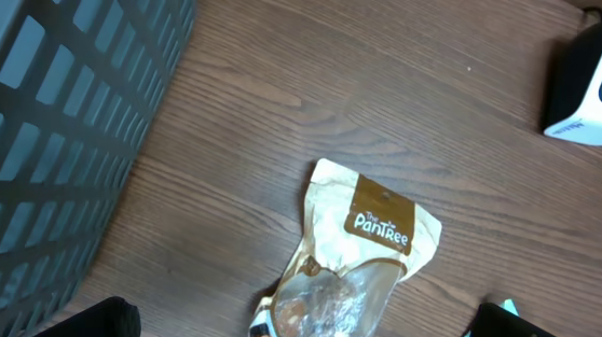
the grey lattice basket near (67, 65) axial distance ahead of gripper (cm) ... 10.3
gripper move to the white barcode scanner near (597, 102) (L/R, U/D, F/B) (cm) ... right by 30.0, up by 0.2, forward by 28.8
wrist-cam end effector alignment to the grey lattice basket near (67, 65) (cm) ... left by 11.0, up by 5.5
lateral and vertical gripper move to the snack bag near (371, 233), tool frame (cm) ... right by 6.6, down by 10.6
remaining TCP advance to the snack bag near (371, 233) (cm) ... 21.1
